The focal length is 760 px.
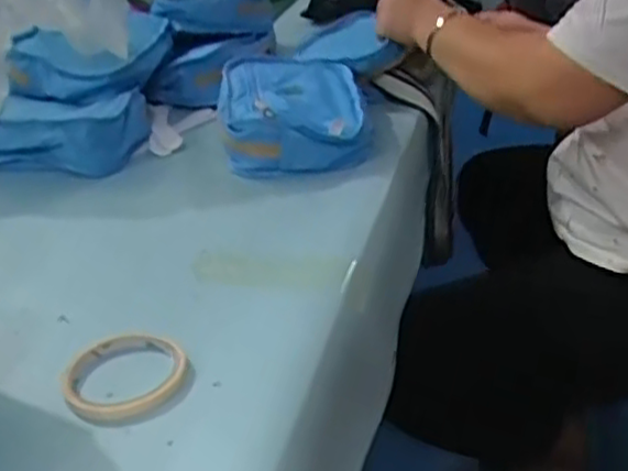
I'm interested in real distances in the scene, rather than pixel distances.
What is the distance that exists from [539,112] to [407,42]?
7.27 inches

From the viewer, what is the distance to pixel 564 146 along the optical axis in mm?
931

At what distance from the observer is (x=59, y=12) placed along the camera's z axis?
2.616ft

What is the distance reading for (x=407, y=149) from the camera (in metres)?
0.872

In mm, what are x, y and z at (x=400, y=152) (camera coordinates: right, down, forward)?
(96, -92, 841)

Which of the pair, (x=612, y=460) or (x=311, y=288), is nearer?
(x=311, y=288)

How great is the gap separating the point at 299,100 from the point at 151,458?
1.502 feet

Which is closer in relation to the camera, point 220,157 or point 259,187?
point 259,187

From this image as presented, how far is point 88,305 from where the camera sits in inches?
25.29

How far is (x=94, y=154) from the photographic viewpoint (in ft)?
2.628

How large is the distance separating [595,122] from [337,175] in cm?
27.1

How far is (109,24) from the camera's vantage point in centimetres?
80.2

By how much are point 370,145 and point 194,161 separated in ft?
0.649

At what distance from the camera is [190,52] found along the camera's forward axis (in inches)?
37.66

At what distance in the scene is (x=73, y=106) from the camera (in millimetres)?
839

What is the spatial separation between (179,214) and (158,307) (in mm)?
143

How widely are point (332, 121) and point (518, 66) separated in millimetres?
192

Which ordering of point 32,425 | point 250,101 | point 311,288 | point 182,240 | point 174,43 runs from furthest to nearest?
point 174,43, point 250,101, point 182,240, point 311,288, point 32,425

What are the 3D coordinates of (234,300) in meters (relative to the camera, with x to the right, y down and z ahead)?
(-0.066, 0.055, 0.632)

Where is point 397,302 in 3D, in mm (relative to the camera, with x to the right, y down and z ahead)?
(83, 66, 756)

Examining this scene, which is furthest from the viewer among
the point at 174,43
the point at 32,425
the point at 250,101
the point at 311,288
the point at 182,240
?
the point at 174,43

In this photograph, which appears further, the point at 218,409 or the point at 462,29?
the point at 462,29

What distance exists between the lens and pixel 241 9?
97.2 cm
